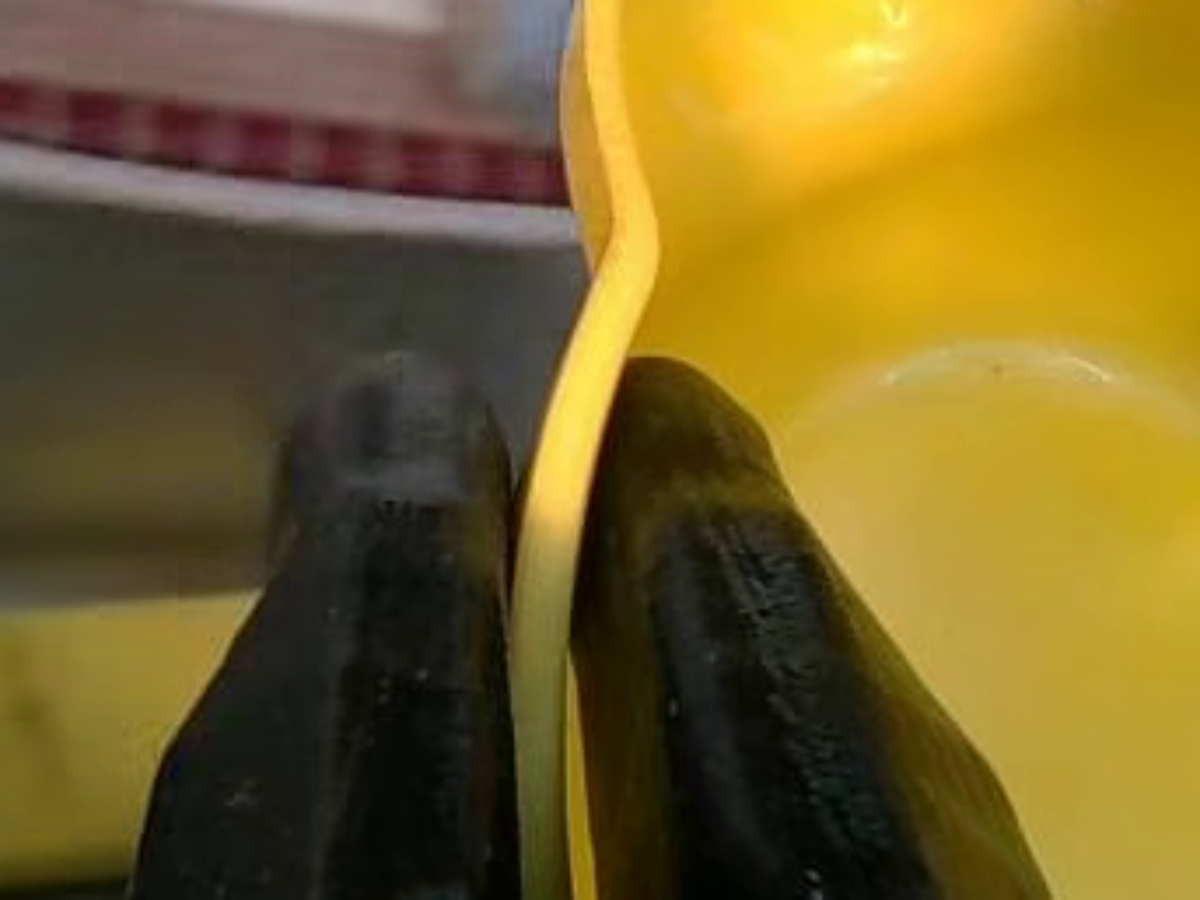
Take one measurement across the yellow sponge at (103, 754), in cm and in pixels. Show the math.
True size ≈ 6.6 cm
Edges: (100, 606), (106, 875)
Size in pixels = √((106 - 100)² + (875 - 606)²) = 269 px
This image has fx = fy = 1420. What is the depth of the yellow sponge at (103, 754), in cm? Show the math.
Distance = focal length × true size / size in pixels = 1420 × 6.6 / 269 = 34.8 cm
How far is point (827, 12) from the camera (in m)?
0.130
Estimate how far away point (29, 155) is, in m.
0.300
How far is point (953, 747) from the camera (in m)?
0.066
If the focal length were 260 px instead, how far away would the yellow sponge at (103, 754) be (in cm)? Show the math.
Distance = focal length × true size / size in pixels = 260 × 6.6 / 269 = 6.4 cm
